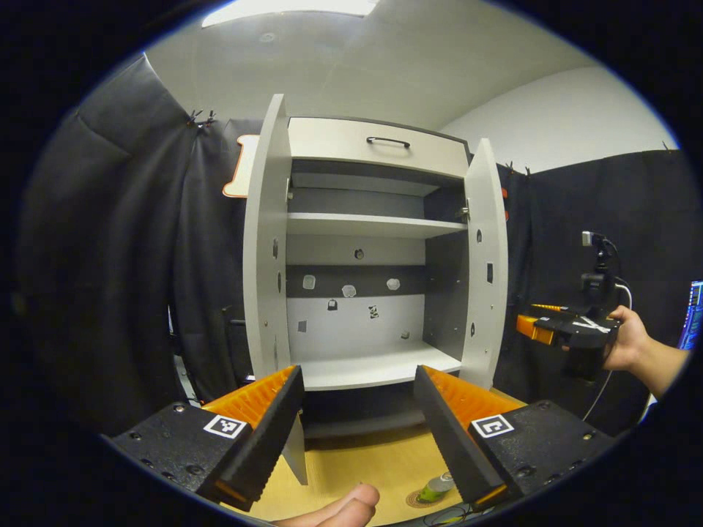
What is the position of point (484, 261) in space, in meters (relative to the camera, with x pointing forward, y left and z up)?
(0.493, -0.315, 0.006)

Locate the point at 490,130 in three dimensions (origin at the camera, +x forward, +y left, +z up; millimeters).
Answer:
(1487, -1215, 1355)

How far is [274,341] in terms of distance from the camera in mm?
304

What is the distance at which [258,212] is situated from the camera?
0.223m

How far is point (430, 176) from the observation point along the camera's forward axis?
1.882ft

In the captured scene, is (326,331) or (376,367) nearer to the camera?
(376,367)

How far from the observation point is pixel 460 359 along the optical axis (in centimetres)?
56.9

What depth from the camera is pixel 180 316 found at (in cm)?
66.2

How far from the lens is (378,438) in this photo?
57.2 centimetres

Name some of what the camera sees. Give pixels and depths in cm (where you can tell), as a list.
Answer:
- wooden table (362, 462)
- cabinet (368, 249): 79.3 cm
- coaster (421, 501)

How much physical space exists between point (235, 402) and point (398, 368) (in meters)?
0.582

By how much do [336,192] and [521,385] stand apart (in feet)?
5.021

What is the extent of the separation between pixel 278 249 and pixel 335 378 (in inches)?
15.65

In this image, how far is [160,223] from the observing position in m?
0.565

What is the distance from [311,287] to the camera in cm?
73.9

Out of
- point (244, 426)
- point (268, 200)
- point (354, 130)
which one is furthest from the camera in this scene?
point (354, 130)

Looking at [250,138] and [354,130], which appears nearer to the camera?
[354,130]

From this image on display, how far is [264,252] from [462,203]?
1.833 feet
